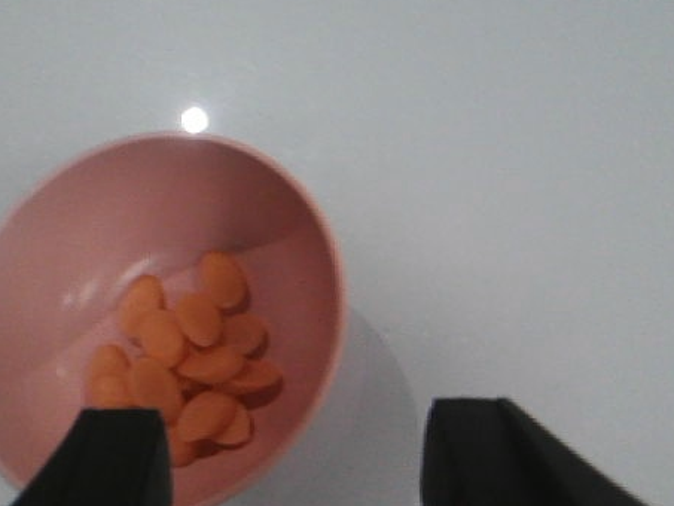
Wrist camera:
What's the distance from my viewpoint to pixel 406,299?
about 30.0 cm
How much extra distance from the camera does pixel 564,116 have compared with pixel 656,417?
about 4.4 cm
Pixel 378,232 — depth?
about 31.0 cm
